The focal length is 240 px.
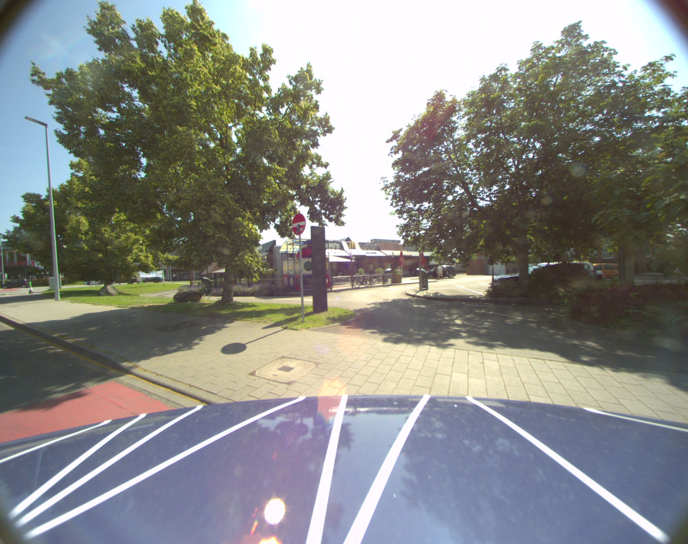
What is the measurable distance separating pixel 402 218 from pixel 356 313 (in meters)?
6.15

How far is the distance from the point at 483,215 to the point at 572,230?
12.5 feet

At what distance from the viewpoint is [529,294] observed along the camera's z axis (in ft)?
35.1

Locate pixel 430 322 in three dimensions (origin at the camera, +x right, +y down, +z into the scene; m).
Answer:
(2.61, 1.44, 7.37)

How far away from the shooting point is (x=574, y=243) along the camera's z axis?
10.1 metres

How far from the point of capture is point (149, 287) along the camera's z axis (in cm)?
2925

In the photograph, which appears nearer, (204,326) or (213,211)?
(213,211)

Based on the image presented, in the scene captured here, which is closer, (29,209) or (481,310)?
(481,310)

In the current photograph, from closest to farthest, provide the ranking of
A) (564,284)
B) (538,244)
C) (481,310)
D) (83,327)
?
(83,327)
(481,310)
(564,284)
(538,244)

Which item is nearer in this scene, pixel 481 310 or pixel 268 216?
pixel 481 310

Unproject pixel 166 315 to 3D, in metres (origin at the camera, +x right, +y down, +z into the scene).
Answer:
(-6.26, 1.44, 8.47)

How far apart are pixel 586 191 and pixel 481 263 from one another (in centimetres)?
3721

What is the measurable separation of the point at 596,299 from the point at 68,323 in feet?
48.5

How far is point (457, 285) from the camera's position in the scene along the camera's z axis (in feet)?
65.6

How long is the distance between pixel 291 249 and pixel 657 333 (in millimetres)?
19352

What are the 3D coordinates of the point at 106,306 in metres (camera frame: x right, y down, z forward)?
(-11.21, 1.50, 11.34)

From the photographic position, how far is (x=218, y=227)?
6904 mm

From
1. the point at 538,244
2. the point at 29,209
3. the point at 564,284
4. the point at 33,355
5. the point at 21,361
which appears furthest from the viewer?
the point at 29,209

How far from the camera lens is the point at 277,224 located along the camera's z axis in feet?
36.6

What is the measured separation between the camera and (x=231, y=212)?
21.0 ft

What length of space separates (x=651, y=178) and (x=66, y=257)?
102 ft

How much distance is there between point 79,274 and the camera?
18.1 m

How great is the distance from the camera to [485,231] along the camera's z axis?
10.7 meters
